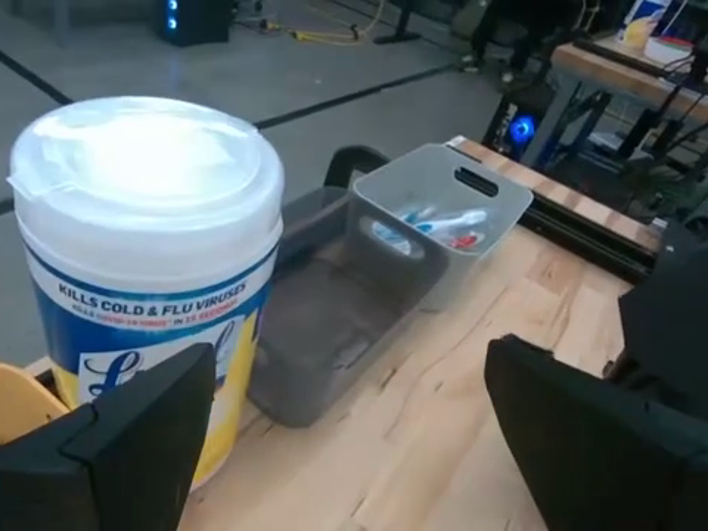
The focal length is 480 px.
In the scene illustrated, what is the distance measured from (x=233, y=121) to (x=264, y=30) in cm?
421.9

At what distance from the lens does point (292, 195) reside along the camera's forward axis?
2.156 meters

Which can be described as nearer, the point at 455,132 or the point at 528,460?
the point at 528,460

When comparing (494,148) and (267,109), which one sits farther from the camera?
(267,109)

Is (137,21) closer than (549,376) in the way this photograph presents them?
No

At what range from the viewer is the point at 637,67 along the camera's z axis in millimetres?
1706

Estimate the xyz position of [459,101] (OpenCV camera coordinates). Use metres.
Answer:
(0.790, -1.249, 3.713)

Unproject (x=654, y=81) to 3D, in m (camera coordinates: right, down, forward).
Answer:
(0.972, -0.598, 1.637)

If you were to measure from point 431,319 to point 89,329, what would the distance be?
347mm

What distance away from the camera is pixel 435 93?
12.180 ft

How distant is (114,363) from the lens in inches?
7.38

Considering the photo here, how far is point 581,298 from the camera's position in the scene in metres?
0.565

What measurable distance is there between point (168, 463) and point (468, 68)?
4.812m

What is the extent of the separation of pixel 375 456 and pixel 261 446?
82 mm

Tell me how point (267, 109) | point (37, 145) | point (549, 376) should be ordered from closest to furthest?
point (549, 376), point (37, 145), point (267, 109)

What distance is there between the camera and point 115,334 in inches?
6.93

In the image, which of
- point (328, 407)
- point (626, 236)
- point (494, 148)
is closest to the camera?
point (328, 407)

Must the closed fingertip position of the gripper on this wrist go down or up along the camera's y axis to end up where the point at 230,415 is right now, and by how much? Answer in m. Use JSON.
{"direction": "down", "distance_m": 0.063}

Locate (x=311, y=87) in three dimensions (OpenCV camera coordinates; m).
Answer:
(-0.291, -1.200, 3.222)

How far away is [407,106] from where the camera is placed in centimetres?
336.4

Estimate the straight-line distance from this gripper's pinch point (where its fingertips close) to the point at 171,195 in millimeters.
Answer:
95

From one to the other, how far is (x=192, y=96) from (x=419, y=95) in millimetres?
1708

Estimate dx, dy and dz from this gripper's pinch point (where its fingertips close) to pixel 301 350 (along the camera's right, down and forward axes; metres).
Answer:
(-0.045, 0.051, 0.290)

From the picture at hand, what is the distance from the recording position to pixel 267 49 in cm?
360.8

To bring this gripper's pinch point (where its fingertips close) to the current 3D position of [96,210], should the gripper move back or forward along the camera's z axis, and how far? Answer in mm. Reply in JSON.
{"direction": "forward", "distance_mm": 41}

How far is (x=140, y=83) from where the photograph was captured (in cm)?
265.9

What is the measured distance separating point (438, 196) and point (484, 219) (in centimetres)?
6.9
